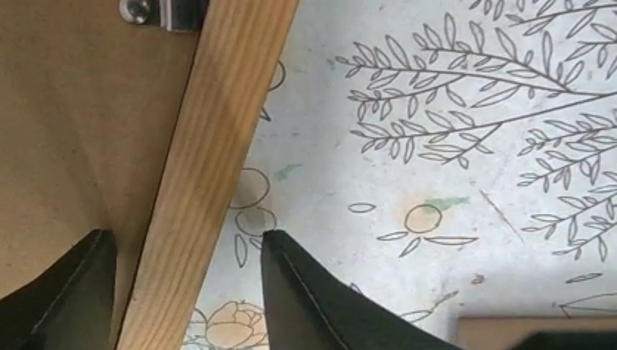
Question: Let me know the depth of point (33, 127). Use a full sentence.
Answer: The camera's distance to point (33, 127) comes out to 5 in.

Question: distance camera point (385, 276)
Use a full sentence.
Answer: Measured from the camera, point (385, 276) is 6 in away.

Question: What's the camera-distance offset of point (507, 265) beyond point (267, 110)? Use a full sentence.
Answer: With point (267, 110) set to zero depth, point (507, 265) sits at 1 in.

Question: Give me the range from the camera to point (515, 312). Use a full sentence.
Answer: Measured from the camera, point (515, 312) is 7 in away.

